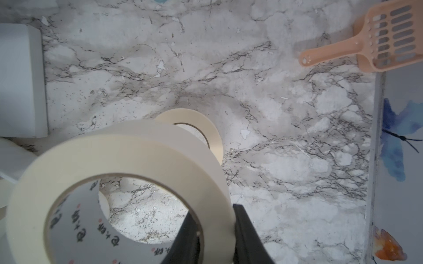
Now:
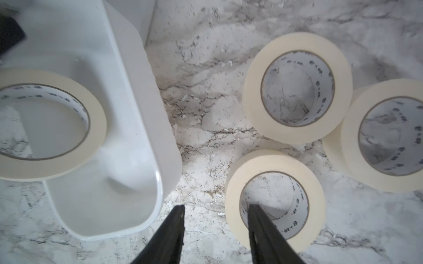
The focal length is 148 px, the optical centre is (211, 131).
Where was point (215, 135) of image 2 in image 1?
[134, 194]
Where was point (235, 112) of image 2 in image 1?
hidden
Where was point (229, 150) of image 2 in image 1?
[150, 202]
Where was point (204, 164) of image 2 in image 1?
[132, 219]
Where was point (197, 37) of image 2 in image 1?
[94, 116]
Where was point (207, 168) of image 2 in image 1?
[136, 221]
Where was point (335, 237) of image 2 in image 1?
hidden
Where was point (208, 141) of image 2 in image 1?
[130, 200]
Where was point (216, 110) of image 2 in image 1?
hidden
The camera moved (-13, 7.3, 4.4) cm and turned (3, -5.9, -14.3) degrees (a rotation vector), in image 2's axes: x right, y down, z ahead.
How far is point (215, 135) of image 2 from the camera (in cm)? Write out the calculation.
Same point in image 1: (134, 194)
Lens distortion: small
With the camera's turn undone = (134, 194) rotated by (-3, 5.9, 14.3) degrees = (138, 181)
Parallax in x = 138 - 215 = -77 px
Pixels from centre = 138 - 211 = -73 px
Depth = (focal length × move right - pixels from centre × move ahead) / parallax = (148 × (-13) - (-73) × 4.4) / (-77) = (-1924 - (-321.2)) / (-77) = -1602.8 / (-77) = 20.8 cm
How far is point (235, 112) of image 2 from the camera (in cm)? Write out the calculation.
Same point in image 1: hidden, so can't triangulate
Estimated depth ≈ 20.9 cm
